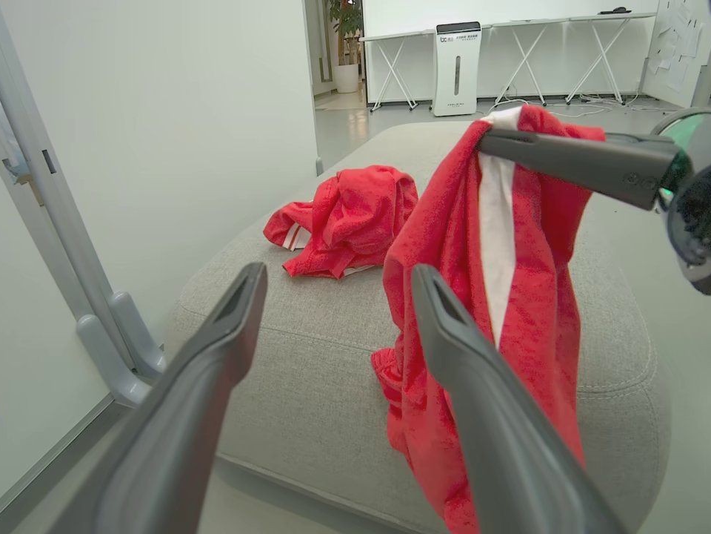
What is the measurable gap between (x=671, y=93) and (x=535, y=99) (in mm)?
849

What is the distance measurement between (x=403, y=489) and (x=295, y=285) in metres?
0.225

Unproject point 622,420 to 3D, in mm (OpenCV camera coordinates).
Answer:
(201, 115, 283)

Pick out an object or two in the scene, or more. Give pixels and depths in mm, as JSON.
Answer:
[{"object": "white appliance", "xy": [456, 67], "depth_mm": 2728}, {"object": "white partition panel", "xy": [166, 133], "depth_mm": 653}]

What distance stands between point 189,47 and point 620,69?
2.894m

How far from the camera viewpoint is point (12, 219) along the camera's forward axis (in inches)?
17.05

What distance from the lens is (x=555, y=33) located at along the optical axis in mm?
2526

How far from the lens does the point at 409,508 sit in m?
0.365

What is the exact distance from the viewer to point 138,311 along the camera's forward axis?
0.625 metres

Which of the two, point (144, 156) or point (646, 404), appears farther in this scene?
point (144, 156)

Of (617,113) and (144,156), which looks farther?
(617,113)

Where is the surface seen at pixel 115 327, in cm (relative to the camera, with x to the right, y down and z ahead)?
(-41.1, 10.5, 59.4)

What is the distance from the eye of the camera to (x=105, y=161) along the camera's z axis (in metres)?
0.545

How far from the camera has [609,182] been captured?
0.151m

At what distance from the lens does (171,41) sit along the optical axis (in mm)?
631

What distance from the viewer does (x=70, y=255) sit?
0.517 metres

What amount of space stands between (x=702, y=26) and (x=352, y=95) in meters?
3.120

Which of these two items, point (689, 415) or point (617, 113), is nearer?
point (689, 415)
